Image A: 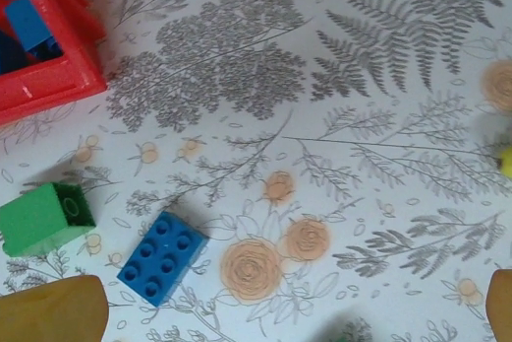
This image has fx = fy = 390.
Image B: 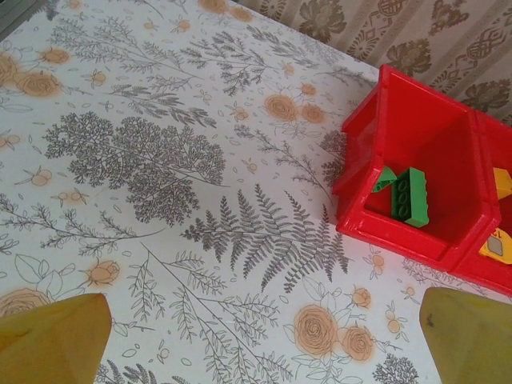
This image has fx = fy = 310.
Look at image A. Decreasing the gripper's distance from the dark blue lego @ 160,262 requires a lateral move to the left.
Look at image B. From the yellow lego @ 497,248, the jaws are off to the left as seen in the photo.
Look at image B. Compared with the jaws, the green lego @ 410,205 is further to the right in the image.
